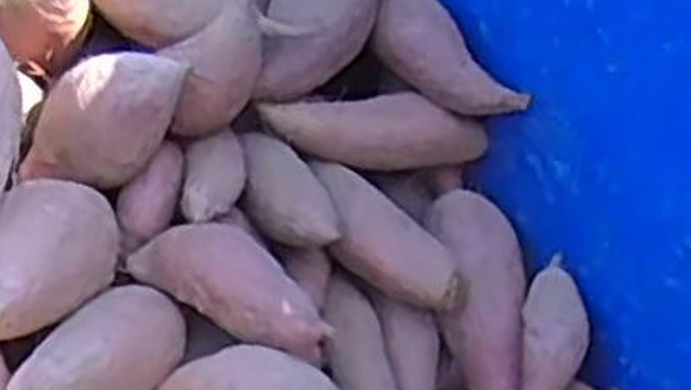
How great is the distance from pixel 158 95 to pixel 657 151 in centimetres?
28.2

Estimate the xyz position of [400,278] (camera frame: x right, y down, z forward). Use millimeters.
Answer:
(34, 53, 657)

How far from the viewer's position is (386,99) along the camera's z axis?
2.381 ft

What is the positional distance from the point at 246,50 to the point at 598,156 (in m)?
0.221

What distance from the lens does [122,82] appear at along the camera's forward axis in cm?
58.6

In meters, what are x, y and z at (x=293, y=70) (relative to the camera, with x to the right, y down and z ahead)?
(-0.034, -0.080, 0.687)

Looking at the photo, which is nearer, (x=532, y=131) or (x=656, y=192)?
(x=656, y=192)

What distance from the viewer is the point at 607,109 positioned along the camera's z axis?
0.632 m

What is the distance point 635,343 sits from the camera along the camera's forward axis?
65.0 cm

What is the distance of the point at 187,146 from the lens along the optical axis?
26.43 inches

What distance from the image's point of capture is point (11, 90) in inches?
22.08

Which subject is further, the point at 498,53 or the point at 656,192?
the point at 498,53

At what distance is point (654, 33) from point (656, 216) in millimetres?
104

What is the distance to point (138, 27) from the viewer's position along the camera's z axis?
0.680m

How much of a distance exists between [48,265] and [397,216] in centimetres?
24.4

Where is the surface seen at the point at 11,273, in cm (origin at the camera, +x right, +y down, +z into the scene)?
(-17.3, 4.0, 52.7)

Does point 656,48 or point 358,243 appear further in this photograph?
point 358,243

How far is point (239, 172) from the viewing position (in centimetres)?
66.7

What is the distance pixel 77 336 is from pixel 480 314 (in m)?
0.259

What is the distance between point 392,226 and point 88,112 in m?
0.210

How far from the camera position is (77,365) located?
0.550 metres
